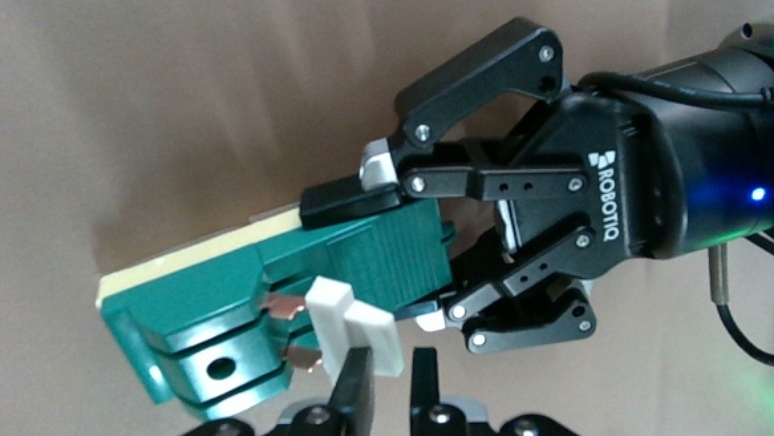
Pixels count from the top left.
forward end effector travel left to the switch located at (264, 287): 0.8 centimetres.
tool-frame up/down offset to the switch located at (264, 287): Up by 2.9 centimetres.
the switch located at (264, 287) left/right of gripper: Left.
